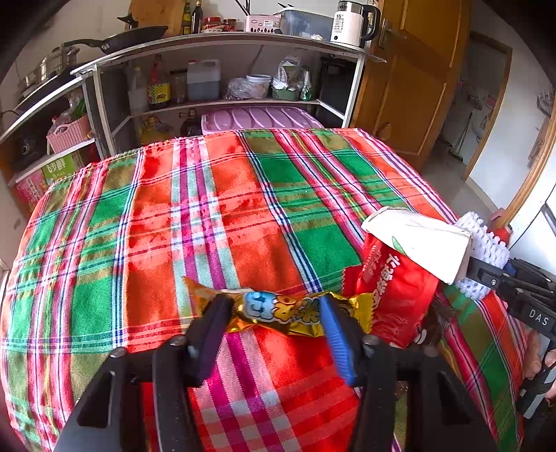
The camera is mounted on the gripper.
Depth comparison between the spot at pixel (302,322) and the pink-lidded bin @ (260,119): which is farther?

The pink-lidded bin @ (260,119)

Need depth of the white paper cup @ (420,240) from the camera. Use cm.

Roughly 12.9 centimeters

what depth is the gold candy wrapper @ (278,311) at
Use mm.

Roughly 103 millimeters

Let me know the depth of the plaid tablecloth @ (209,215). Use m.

Roughly 0.168 meters

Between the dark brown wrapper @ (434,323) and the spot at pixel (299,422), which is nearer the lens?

The spot at pixel (299,422)

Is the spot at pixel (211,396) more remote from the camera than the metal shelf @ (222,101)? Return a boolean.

False

